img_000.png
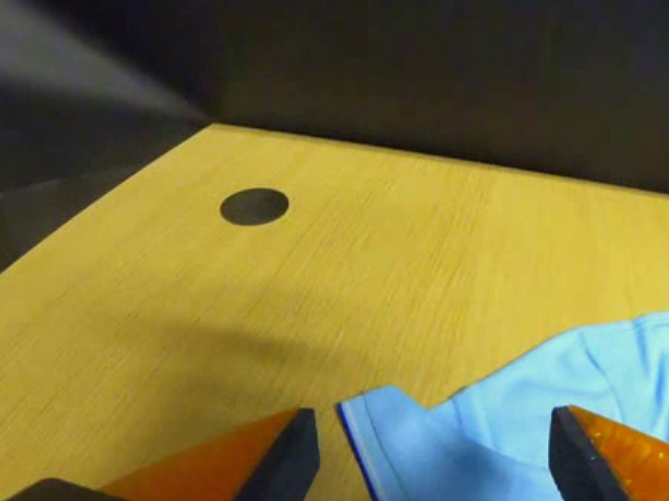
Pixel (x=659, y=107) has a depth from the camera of 281mm.
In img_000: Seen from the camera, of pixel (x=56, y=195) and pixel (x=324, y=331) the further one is pixel (x=56, y=195).
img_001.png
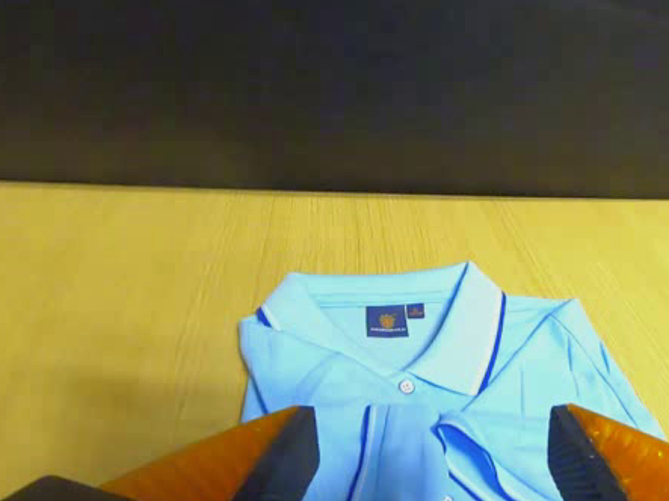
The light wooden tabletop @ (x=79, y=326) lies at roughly 302mm from the camera.
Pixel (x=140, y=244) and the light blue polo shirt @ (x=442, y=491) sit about 299mm from each other.
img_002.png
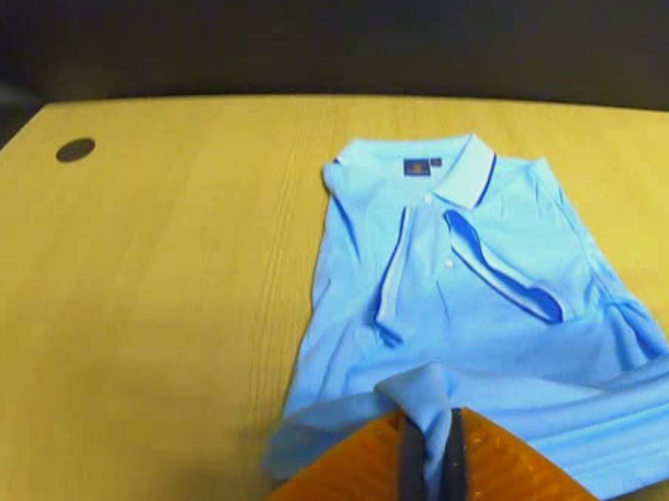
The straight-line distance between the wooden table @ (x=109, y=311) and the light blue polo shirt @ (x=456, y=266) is 285mm.
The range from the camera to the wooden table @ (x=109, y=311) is 365mm.
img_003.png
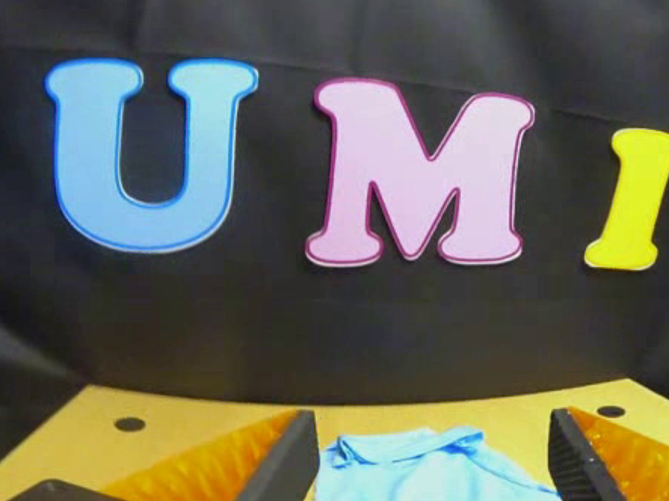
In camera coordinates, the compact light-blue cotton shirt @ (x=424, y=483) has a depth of 578mm.
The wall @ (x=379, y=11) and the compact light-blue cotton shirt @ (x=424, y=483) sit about 772mm from each other.
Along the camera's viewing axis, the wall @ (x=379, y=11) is 661mm out.
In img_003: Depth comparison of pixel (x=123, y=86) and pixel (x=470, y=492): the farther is pixel (x=123, y=86).
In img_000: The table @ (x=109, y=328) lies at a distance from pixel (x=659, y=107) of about 398mm.
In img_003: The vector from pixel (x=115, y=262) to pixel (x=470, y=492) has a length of 627mm.
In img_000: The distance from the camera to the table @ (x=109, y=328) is 255mm.
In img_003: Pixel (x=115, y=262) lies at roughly 722mm from the camera.
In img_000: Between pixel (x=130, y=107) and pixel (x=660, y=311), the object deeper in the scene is pixel (x=130, y=107).
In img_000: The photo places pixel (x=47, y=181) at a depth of 461mm.
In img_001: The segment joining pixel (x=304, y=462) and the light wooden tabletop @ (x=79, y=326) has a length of 236mm.
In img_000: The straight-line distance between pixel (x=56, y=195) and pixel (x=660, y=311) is 563mm.
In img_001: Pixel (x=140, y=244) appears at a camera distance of 378mm.
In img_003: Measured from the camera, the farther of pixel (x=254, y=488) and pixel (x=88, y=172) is pixel (x=88, y=172).
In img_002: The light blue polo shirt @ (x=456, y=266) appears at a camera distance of 380mm.
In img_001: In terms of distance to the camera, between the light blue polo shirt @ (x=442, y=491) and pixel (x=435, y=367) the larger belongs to pixel (x=435, y=367).
